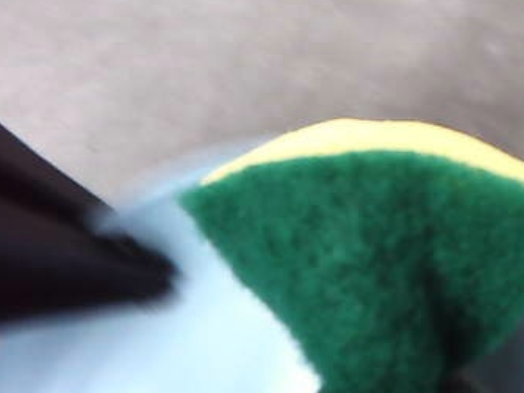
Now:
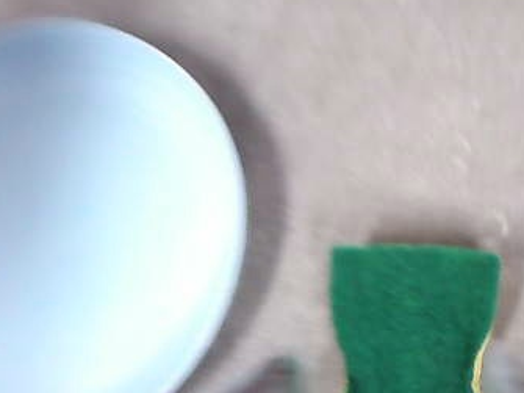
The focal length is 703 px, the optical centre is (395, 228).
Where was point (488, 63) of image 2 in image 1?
out of view
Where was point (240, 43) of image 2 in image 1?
out of view
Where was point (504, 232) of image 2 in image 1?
out of view
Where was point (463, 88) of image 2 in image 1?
out of view
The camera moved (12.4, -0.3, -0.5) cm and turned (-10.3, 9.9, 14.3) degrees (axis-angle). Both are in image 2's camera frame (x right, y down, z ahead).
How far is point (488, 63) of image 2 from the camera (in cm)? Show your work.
In image 1: out of view, so can't triangulate
Depth ≈ 31.9 cm
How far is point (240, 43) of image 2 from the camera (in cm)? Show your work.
In image 1: out of view, so can't triangulate
Depth ≈ 34.2 cm
